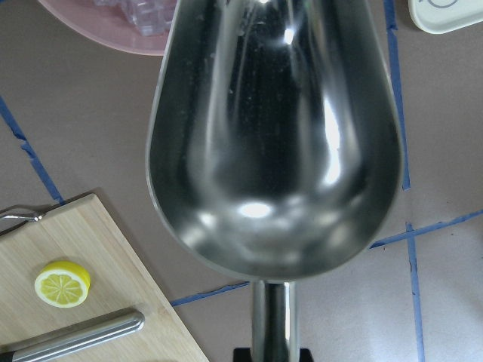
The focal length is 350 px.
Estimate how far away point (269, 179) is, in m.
0.138
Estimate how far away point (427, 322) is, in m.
0.546
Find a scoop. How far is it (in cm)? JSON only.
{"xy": [274, 152], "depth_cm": 14.1}
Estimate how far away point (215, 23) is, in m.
0.149
